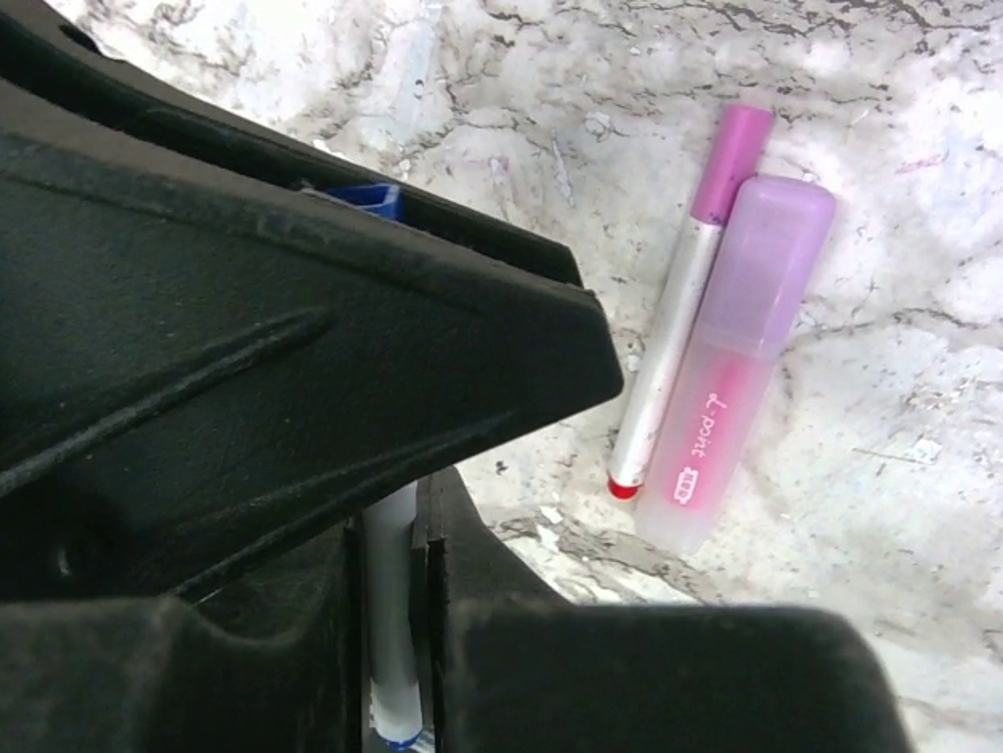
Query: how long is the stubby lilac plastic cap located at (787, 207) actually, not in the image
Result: Judging from the image, the stubby lilac plastic cap located at (787, 207) is about 0.045 meters long.
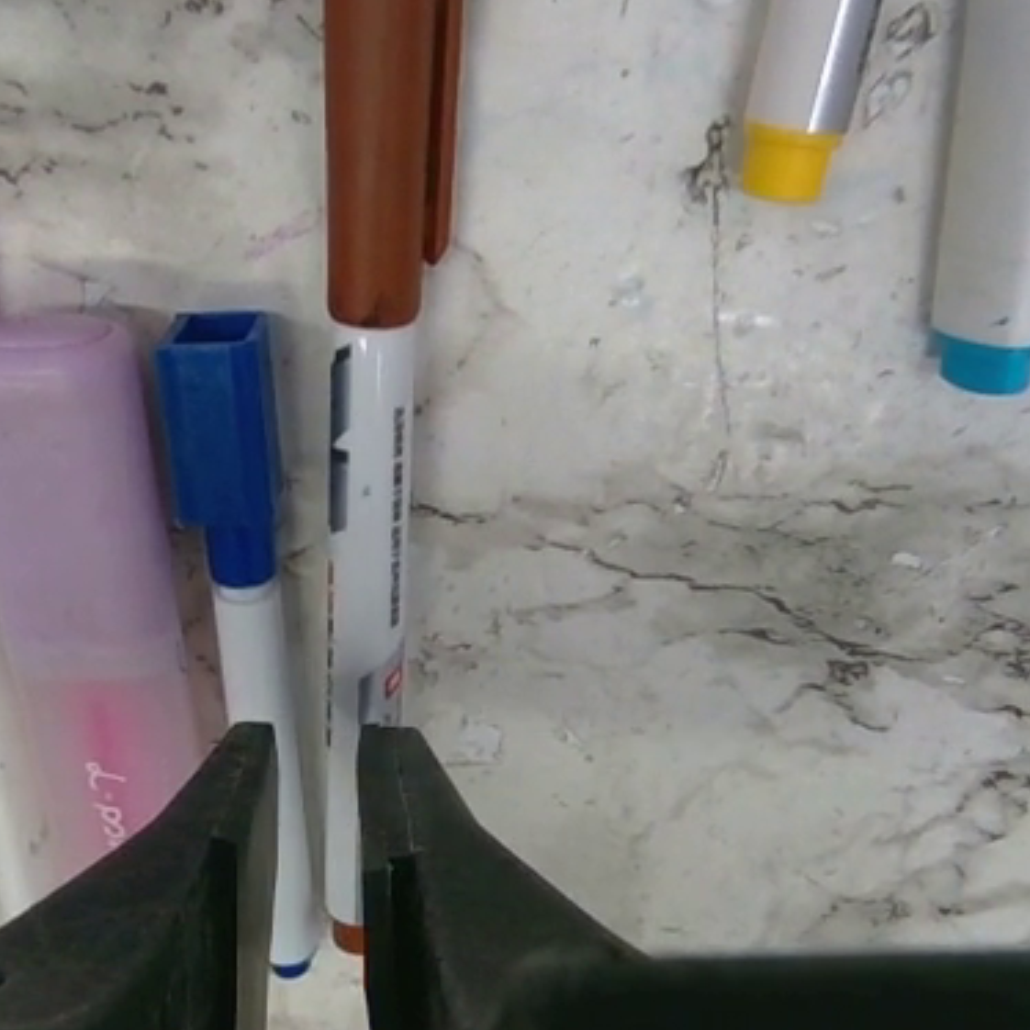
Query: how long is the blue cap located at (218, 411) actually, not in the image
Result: Judging from the image, the blue cap located at (218, 411) is about 0.034 meters long.
